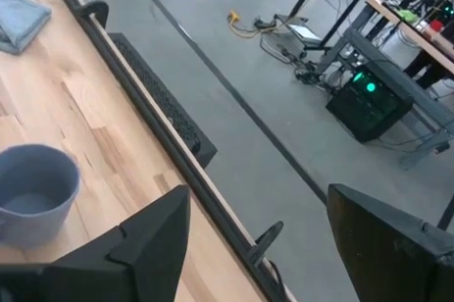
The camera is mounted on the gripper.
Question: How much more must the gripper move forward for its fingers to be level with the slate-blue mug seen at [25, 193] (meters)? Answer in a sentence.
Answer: Along the gripper's pointing direction, the slate-blue mug seen at [25, 193] lies ahead of the fingertips by 0.238 meters.

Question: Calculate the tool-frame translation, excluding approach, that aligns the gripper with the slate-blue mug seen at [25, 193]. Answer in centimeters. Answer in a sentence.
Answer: The in-plane displacement from the gripper axis to the slate-blue mug seen at [25, 193] amounts to 25.5 centimeters left and 13.8 centimeters down.

